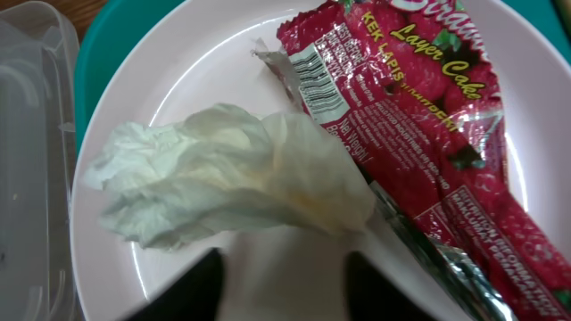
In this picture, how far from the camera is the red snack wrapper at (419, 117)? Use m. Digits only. 0.091
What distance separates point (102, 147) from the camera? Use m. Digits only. 0.119
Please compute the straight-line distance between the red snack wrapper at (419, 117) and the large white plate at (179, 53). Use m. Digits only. 0.098
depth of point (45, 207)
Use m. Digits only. 0.132
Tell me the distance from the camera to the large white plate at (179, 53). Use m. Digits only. 0.122
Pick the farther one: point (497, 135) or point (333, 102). point (333, 102)
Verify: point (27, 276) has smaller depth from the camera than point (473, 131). no
